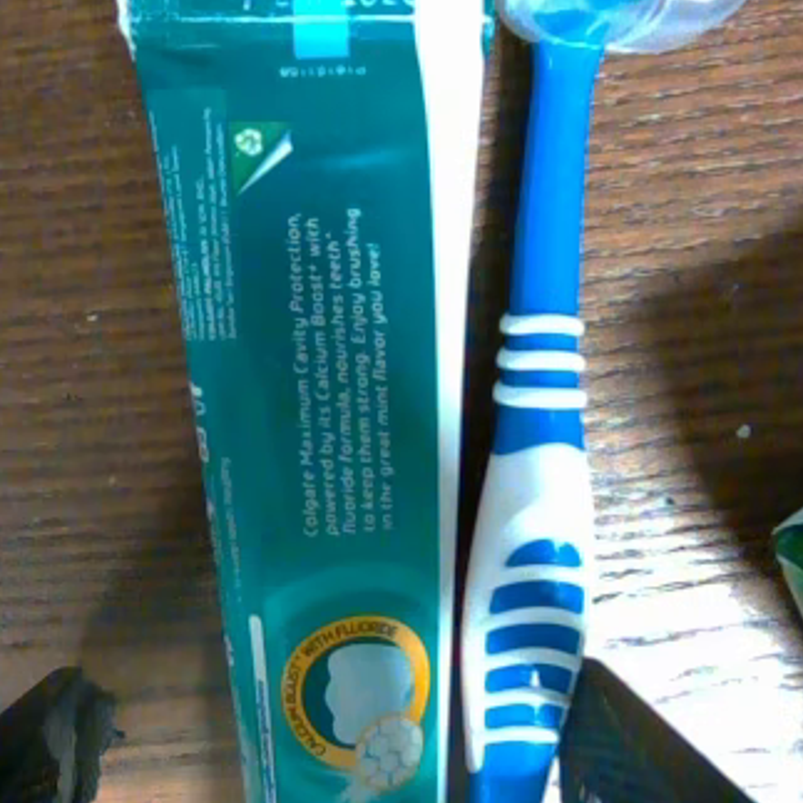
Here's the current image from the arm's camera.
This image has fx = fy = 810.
what in-plane offset gets the end effector aligned with the blue toothbrush in the wrist cam view
In cm, please.
right: 2.6 cm, then up: 7.4 cm

How far forward is the blue toothbrush, measured from the fingertips along where the gripper points in cm?
0.9 cm

camera view, up or down, to get the fingers pointed at the toothpaste tube at (309, 68)
up

How far away along the pointing direction is the toothpaste tube at (309, 68) from the gripper fingertips in cm?
0.6 cm

